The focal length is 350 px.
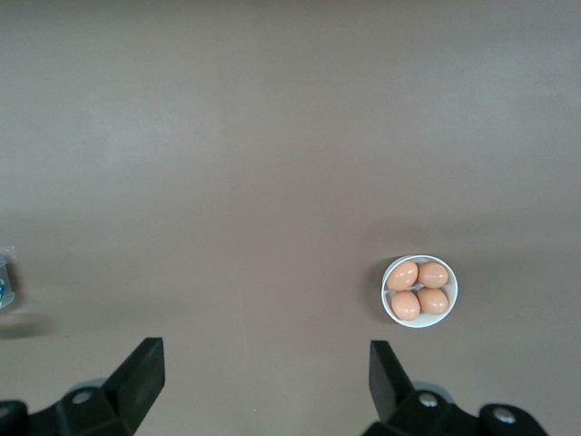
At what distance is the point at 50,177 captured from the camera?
1.871 feet

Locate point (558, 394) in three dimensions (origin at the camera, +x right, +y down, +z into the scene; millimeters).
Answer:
(472, 311, 619)

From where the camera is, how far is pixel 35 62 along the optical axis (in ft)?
1.776

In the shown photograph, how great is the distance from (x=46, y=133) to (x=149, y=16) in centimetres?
24.7

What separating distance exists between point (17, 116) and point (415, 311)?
0.699 meters

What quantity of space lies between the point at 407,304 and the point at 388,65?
0.368 m

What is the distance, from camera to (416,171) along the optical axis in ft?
1.834

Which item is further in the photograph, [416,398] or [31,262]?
[31,262]

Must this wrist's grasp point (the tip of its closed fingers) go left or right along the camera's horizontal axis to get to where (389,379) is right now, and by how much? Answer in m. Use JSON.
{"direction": "right", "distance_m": 0.043}

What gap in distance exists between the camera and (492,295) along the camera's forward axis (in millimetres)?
591

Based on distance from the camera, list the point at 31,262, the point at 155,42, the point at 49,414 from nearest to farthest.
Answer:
1. the point at 49,414
2. the point at 155,42
3. the point at 31,262

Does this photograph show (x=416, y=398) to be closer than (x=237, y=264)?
Yes

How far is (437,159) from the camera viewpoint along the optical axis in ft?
1.822

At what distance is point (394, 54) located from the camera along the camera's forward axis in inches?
20.88

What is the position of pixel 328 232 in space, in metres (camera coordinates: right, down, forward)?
(0.058, 0.021, 0.578)

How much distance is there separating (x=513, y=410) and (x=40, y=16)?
71.9cm

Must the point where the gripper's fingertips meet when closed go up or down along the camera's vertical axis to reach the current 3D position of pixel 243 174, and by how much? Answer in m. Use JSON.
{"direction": "up", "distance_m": 0.131}

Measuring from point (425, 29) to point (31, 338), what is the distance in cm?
83.4

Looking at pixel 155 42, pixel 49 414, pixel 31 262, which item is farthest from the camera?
pixel 31 262

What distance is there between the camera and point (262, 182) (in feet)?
1.856

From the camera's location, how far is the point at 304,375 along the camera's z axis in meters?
0.621

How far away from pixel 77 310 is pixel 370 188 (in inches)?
21.41

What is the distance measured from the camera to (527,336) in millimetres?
603

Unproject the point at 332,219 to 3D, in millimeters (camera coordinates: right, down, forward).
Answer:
(65, 0, 574)

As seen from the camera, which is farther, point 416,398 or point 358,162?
point 358,162

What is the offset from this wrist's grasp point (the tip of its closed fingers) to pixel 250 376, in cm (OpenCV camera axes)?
(-6.5, 22.0, 45.9)

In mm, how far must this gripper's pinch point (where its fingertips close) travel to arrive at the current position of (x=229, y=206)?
427
